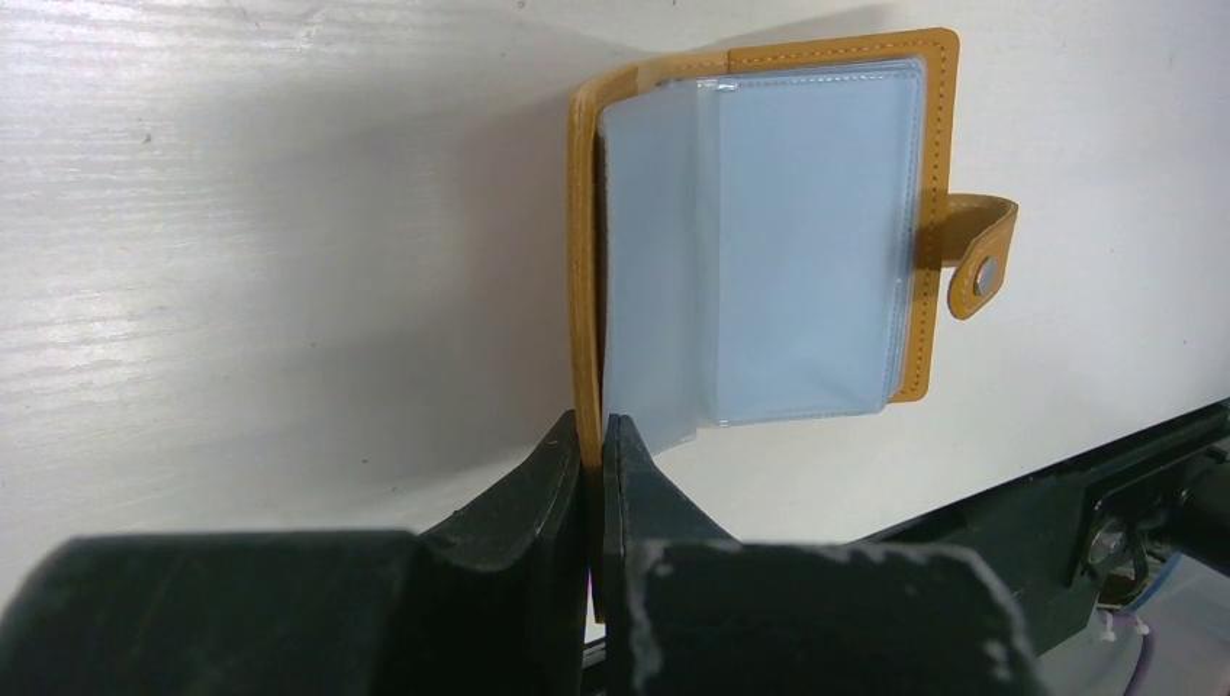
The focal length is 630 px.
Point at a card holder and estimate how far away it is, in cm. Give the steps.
Pixel: (770, 224)
Endpoints: (767, 47), (807, 416)
Apparent size = √((807 − 767)² + (416 − 47)²) = 371 px
Actual size ≈ 10.8 cm
Depth = focal length × actual size ÷ apparent size = 630 × 10.8 ÷ 371 = 18.3 cm
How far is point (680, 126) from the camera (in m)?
0.159
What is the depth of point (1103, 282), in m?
0.273
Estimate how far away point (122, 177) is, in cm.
11.6
